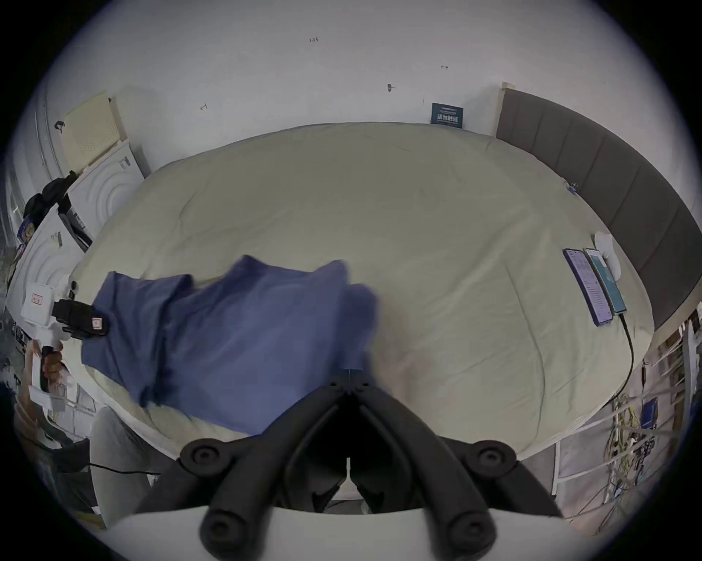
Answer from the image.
sheet in view:
YES
